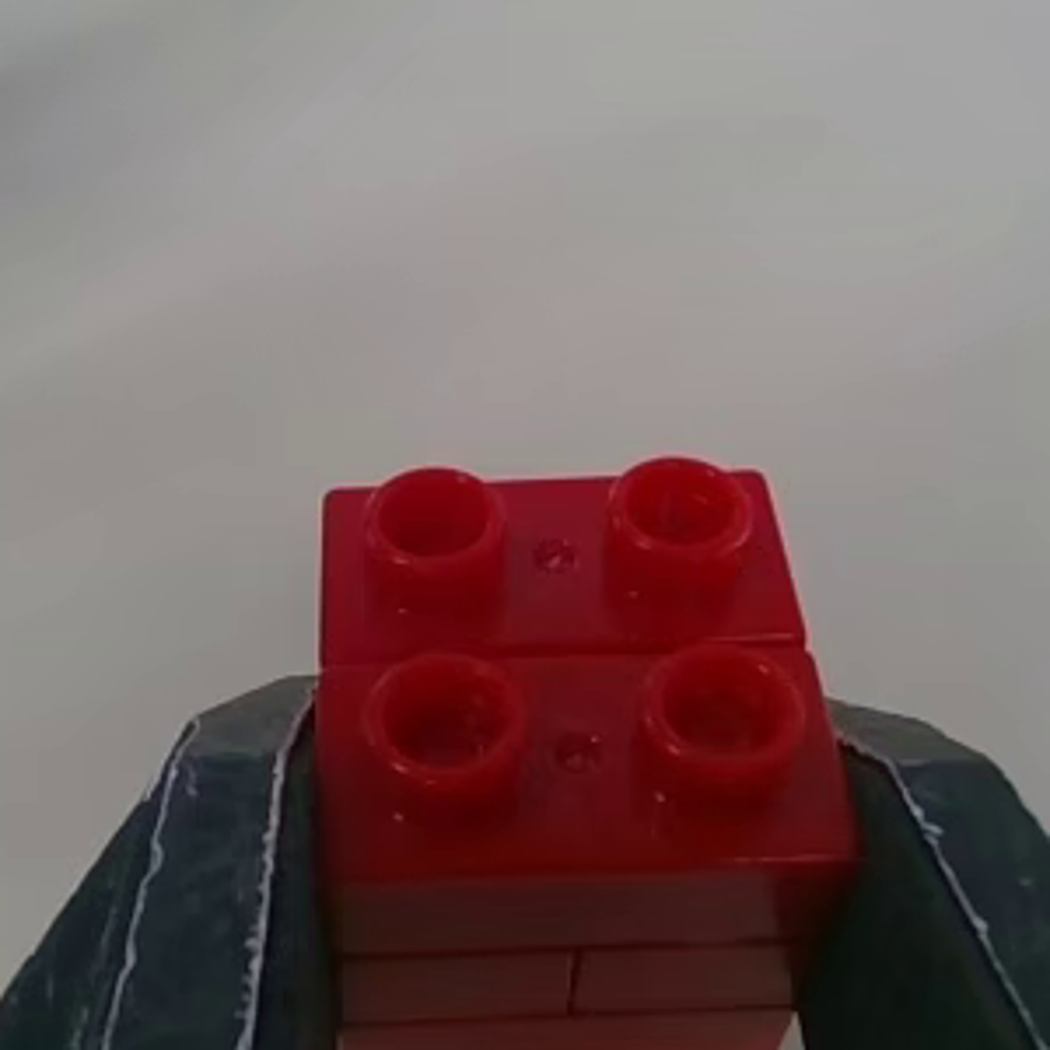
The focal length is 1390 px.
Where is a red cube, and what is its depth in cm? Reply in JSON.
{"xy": [565, 792], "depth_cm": 7.7}
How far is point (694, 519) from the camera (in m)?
0.09
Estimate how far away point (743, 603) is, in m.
0.09
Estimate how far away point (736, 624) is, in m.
0.09
